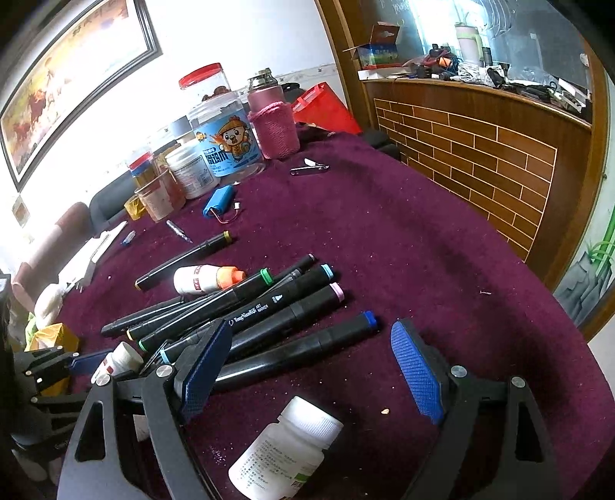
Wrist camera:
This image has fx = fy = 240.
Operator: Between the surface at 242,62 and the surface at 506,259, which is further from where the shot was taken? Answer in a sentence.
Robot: Given the surface at 506,259 and the surface at 242,62, the farther one from the lens is the surface at 242,62.
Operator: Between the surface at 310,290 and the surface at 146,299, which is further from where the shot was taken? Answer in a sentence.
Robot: Given the surface at 146,299 and the surface at 310,290, the farther one from the lens is the surface at 146,299.
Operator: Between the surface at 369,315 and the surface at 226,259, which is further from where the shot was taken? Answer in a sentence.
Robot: Given the surface at 226,259 and the surface at 369,315, the farther one from the lens is the surface at 226,259.
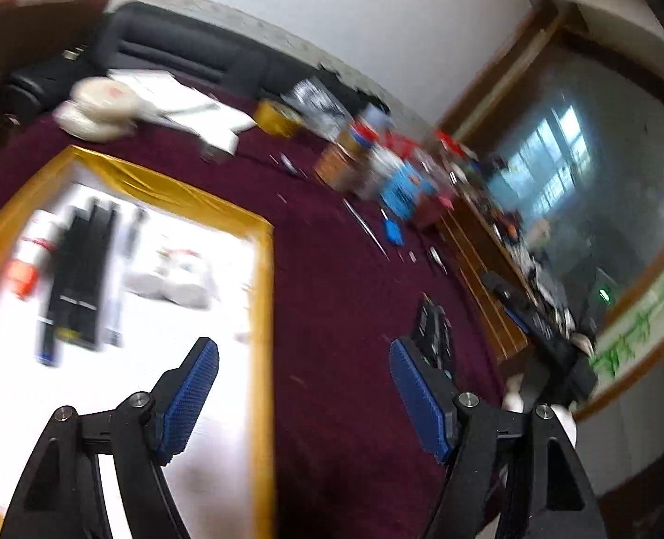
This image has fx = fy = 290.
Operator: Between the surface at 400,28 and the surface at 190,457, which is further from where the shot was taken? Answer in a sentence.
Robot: Given the surface at 190,457 and the surface at 400,28, the farther one from the lens is the surface at 400,28.
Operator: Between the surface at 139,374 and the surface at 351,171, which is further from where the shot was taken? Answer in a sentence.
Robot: Given the surface at 351,171 and the surface at 139,374, the farther one from the lens is the surface at 351,171.
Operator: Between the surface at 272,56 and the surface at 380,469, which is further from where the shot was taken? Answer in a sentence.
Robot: Given the surface at 380,469 and the surface at 272,56, the farther one from the lens is the surface at 272,56.
